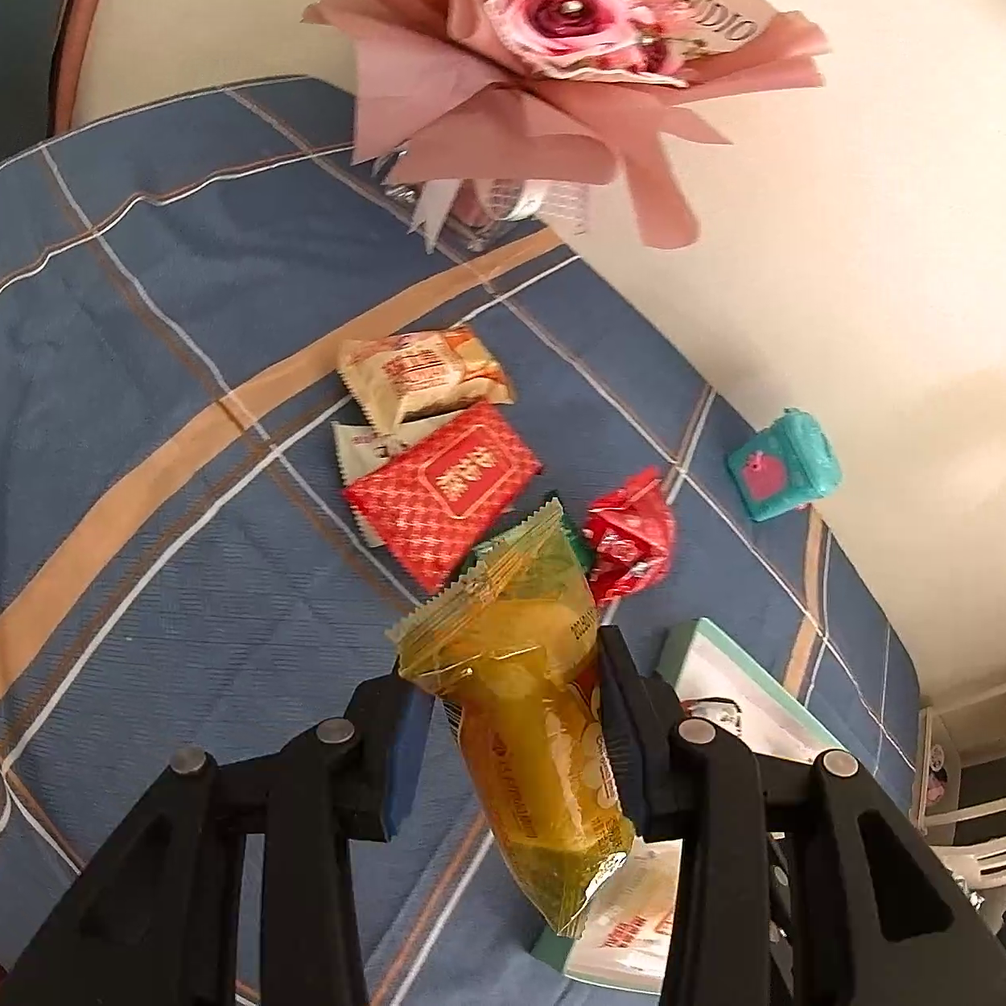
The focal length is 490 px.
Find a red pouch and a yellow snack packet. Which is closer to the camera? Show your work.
Red pouch: pixel (433, 499), depth: about 23.6 cm
Yellow snack packet: pixel (505, 644), depth: about 10.0 cm
Compare the depths: 10.0 < 23.6
Answer: yellow snack packet
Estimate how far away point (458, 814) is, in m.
0.205
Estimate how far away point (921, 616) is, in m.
0.523
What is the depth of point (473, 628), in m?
0.100
